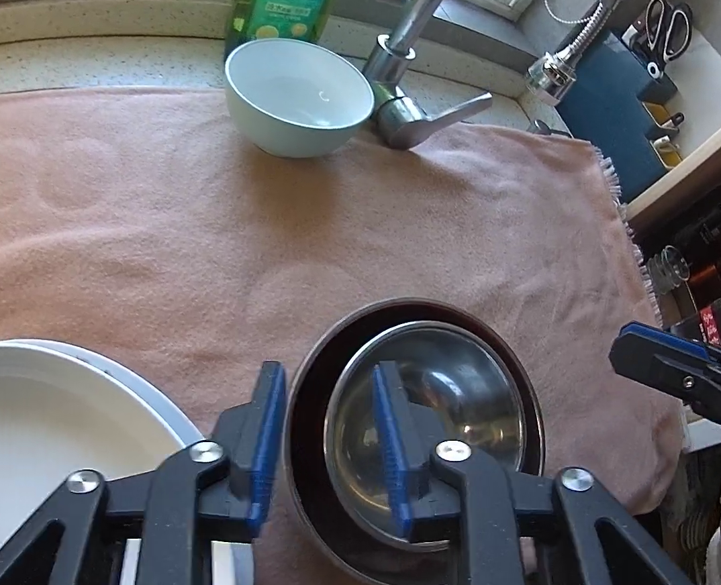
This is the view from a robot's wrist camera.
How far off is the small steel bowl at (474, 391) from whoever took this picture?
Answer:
8.3 inches, roughly.
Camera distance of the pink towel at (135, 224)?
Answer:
Roughly 8.9 inches.
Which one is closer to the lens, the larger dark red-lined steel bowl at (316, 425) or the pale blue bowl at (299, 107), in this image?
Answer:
That would be the larger dark red-lined steel bowl.
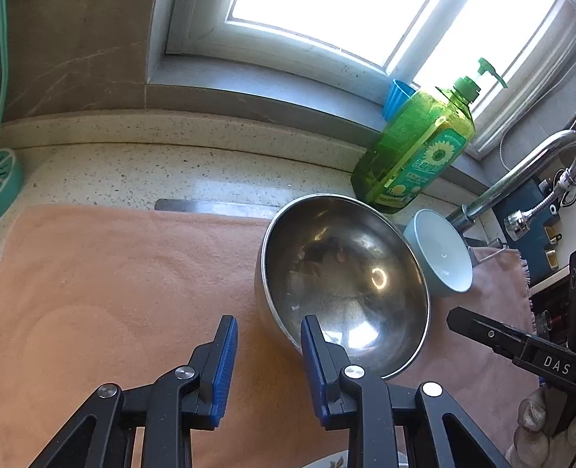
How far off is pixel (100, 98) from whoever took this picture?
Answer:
9.1 inches, roughly.
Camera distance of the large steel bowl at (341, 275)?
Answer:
Roughly 8.1 inches.
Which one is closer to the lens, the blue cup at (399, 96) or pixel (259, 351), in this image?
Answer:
That would be pixel (259, 351).
